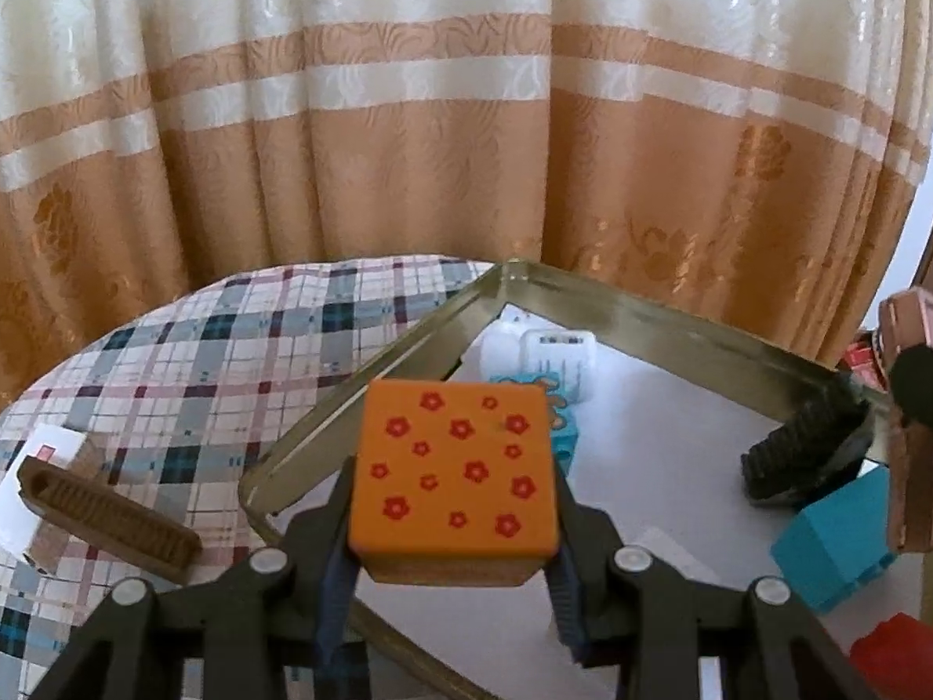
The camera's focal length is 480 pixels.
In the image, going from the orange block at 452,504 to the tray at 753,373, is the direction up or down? Up.
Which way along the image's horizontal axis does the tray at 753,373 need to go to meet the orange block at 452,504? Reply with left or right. Left.
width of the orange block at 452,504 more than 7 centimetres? No.
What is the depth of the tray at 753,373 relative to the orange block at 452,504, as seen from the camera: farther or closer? Farther.
